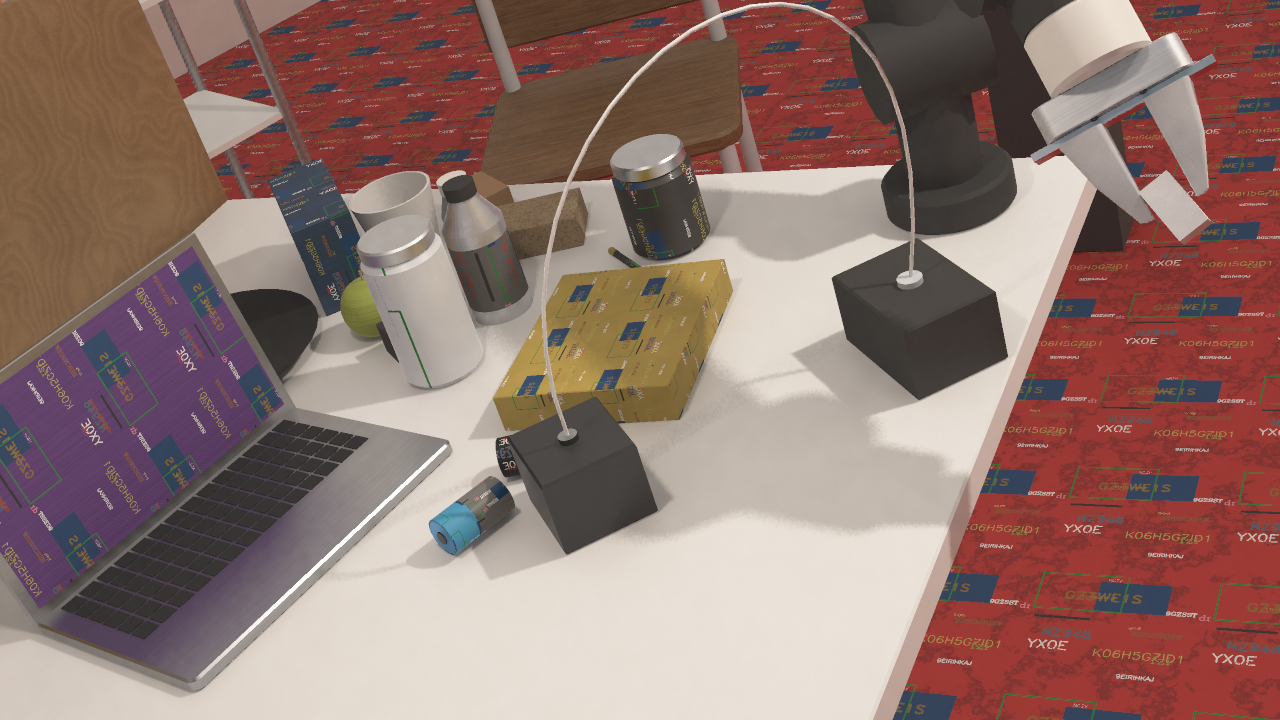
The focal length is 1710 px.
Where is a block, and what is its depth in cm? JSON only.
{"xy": [1175, 207], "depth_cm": 107.4}
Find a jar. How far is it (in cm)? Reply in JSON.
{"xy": [419, 301], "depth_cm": 149.3}
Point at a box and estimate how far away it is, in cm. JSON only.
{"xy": [619, 343], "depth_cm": 145.2}
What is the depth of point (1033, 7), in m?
1.10
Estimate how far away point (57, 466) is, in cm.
139.4
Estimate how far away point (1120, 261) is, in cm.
290.9
